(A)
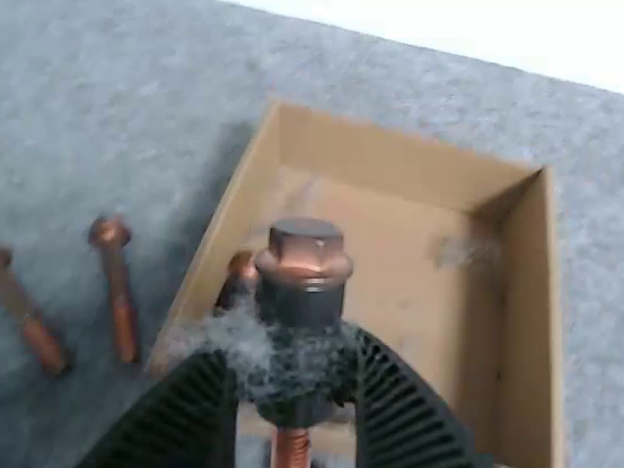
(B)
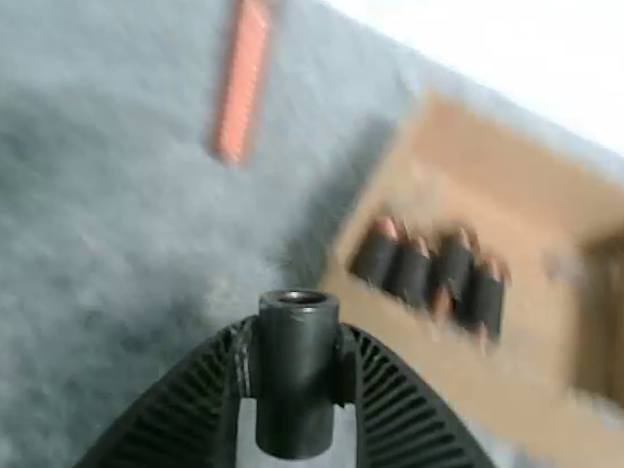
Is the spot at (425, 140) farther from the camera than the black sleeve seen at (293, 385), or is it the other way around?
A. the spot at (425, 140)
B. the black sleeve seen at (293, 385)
A

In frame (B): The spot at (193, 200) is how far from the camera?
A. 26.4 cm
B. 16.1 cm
A

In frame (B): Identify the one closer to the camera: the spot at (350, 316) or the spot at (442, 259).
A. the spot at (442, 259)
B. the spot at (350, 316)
B

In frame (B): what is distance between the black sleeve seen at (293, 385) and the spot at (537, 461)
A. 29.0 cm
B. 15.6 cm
B

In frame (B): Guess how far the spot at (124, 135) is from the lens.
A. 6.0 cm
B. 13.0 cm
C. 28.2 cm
C

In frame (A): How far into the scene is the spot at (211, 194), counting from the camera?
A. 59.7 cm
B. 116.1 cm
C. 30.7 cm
C

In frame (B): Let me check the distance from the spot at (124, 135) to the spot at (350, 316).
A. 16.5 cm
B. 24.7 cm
A

